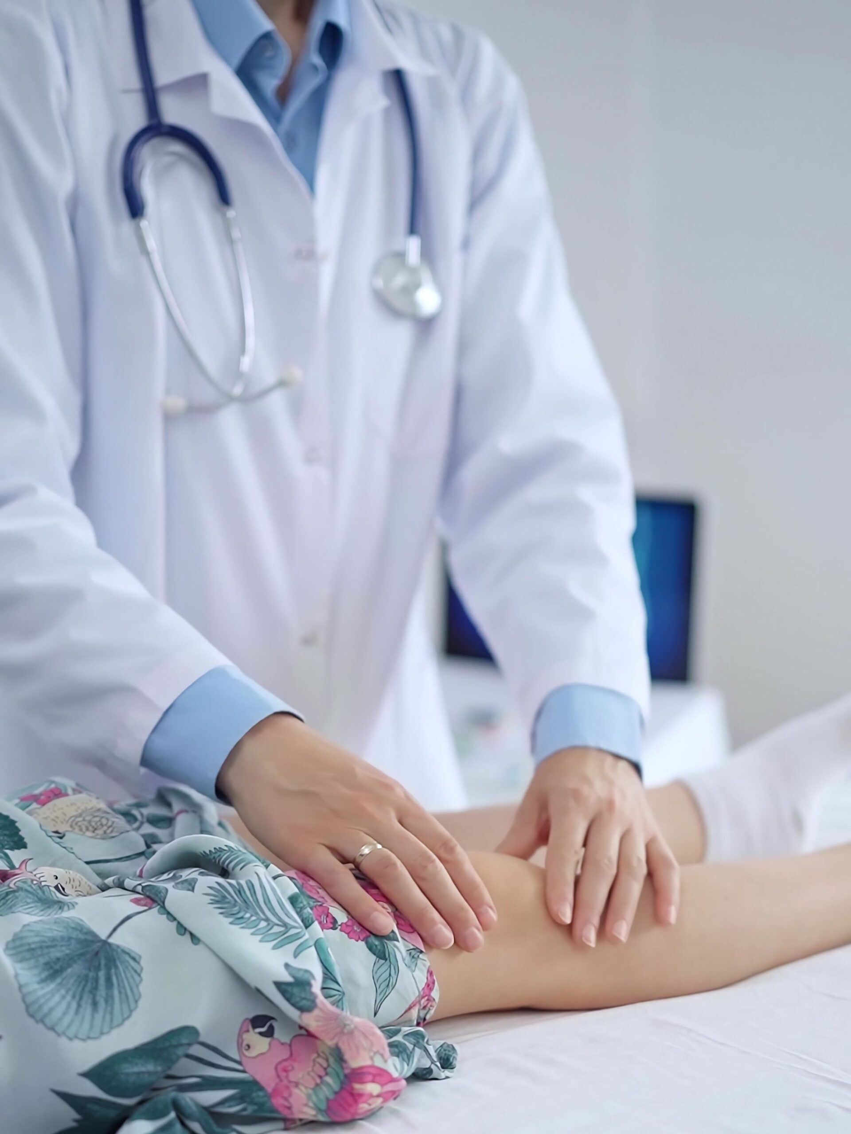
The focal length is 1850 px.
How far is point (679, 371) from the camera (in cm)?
264.4
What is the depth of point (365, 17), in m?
1.360
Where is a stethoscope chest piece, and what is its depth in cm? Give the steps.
Pixel: (407, 282)
Opposite edges: (392, 252), (426, 319)
Size in the image = sqrt((426 - 392)**2 + (319 - 252)**2) = 75 px
Physical size ~ 5.5 cm
Distance = focal length * physical size / size in the image = 1850 * 5.5 / 75 = 135.7 cm
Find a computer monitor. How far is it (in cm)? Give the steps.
Pixel: (657, 590)
Opposite edges: (444, 646), (693, 569)
Size in the image = sqrt((693 - 444)**2 + (646 - 569)**2) = 261 px
Physical size ~ 32.7 cm
Distance = focal length * physical size / size in the image = 1850 * 32.7 / 261 = 231.8 cm
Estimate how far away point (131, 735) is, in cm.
115.0
